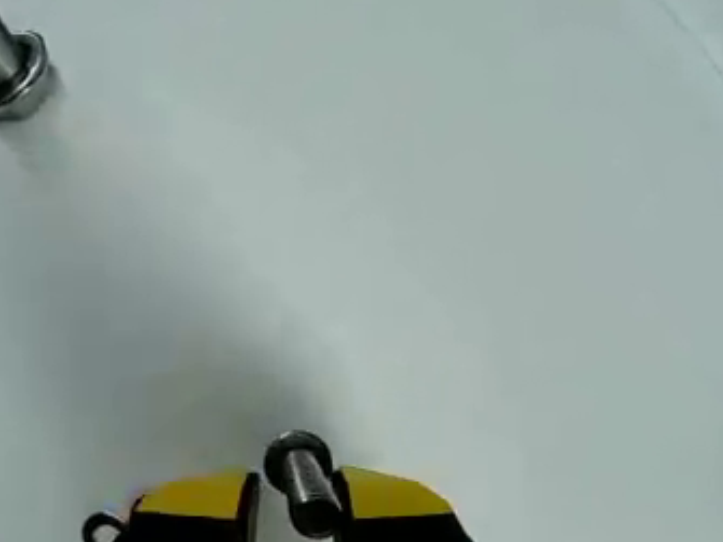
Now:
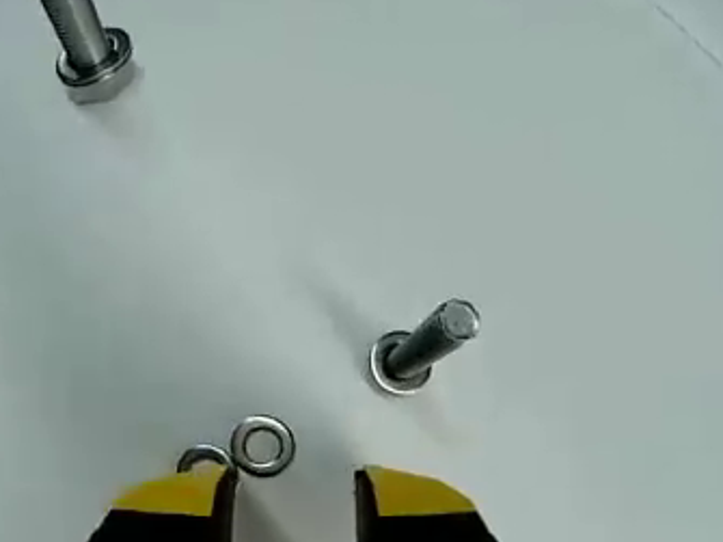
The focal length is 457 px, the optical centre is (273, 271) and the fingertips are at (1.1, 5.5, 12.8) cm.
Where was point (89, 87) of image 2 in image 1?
[4, 106]
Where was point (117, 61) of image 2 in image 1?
[30, 74]
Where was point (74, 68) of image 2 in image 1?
out of view
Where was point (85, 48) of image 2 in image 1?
out of view
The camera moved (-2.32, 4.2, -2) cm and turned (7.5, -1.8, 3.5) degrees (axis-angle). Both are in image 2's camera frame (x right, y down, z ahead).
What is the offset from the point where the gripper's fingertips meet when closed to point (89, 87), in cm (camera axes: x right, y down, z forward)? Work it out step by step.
In image 1: (4, 106)
Lens distortion: noticeable, but triangulation still works here
Corrected for the turn = (4, 106) rotated by (-7.5, 1.8, -3.5) degrees = (25, 188)
Parallax in y = 188 - 87 = 101 px
Pixels from centre = 188 - 271 = -83 px
Depth = (focal length · move down - pixels from centre · move ahead) / parallax = (457 · 4.2 - (-83) · (-2)) / 101 = (1919.4 - 166) / 101 = 1753.4 / 101 = 17.4 cm
Right of the camera ≈ -7.9 cm
Down from the camera ≈ -7.9 cm
From the fingertips = (right, down, depth) - fingertips = (-7.9, -7.9, 17.4) - (1.1, 5.5, 12.8) = (-9.0, -13.4, 4.6) cm
Between the fingers? no
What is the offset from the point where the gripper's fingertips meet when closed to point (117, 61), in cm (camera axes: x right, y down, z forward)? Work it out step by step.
In image 1: (30, 74)
Lens distortion: noticeable, but triangulation still works here
Corrected for the turn = (30, 74) rotated by (-7.5, 1.8, -3.5) degrees = (49, 158)
Parallax in y = 158 - 61 = 97 px
Pixels from centre = 158 - 271 = -113 px
Depth = (focal length · move down - pixels from centre · move ahead) / parallax = (457 · 4.2 - (-113) · (-2)) / 97 = (1919.4 - 226) / 97 = 1693.4 / 97 = 17.5 cm
Right of the camera ≈ -6.7 cm
Down from the camera ≈ -9.2 cm
From the fingertips = (right, down, depth) - fingertips = (-6.7, -9.2, 17.5) - (1.1, 5.5, 12.8) = (-7.8, -14.7, 4.7) cm
Between the fingers? no
